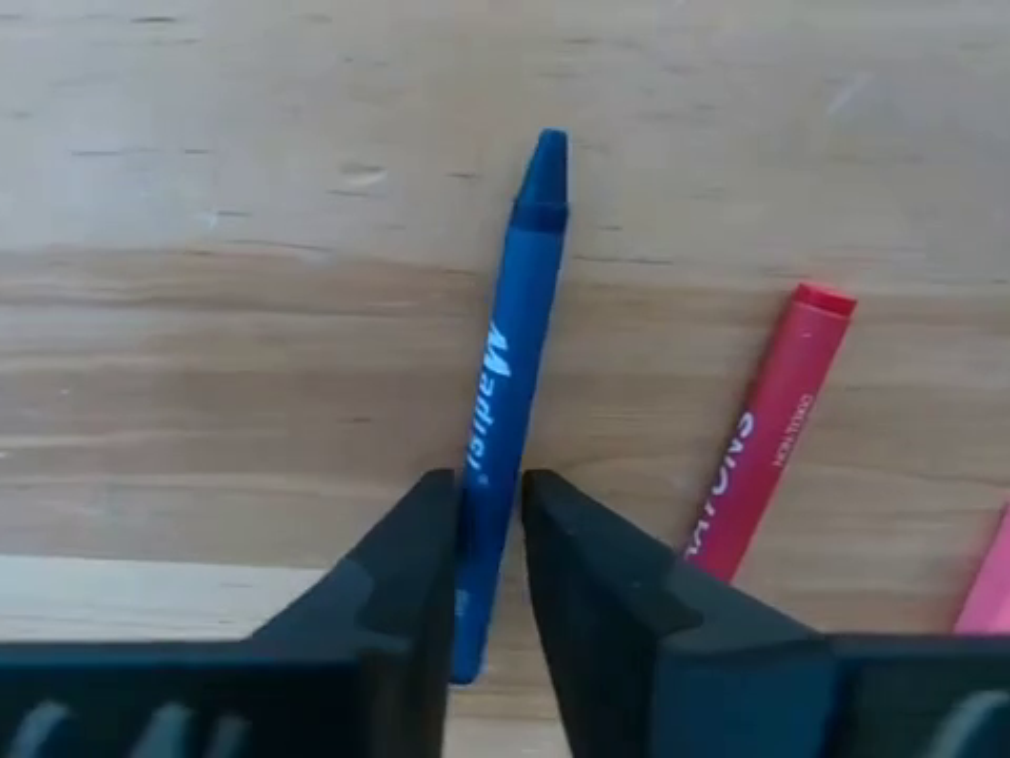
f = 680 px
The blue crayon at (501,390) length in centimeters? 8.4 cm
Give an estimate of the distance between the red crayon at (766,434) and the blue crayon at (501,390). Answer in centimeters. 3.9 cm
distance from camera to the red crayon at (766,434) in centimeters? 9.8 cm
